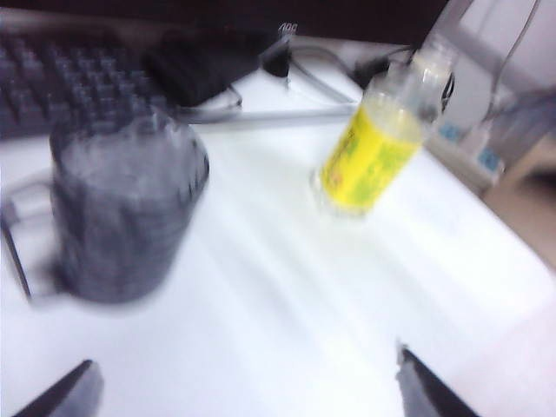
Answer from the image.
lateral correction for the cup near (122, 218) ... left by 0.068 meters
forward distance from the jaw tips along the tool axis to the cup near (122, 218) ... 0.095 meters
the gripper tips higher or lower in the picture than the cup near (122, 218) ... lower
